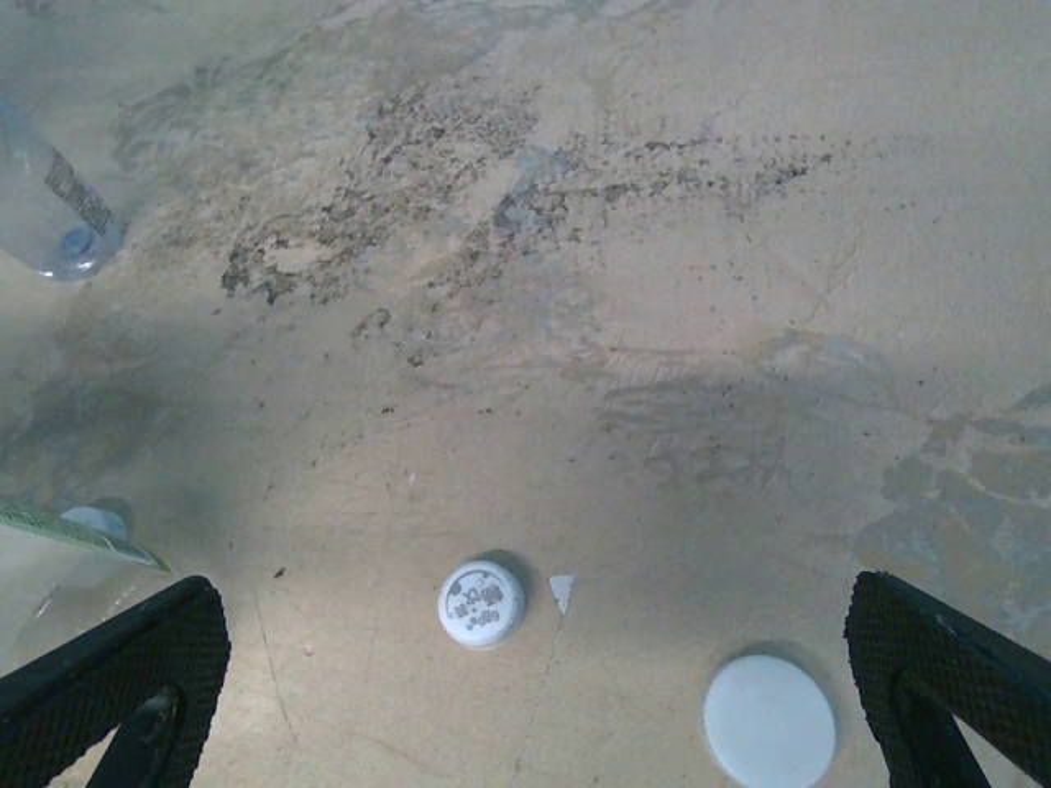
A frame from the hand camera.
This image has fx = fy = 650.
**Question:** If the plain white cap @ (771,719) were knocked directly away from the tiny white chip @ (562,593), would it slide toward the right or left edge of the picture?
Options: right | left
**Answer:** right

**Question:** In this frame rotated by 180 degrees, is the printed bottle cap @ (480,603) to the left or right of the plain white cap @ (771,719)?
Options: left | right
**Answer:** right

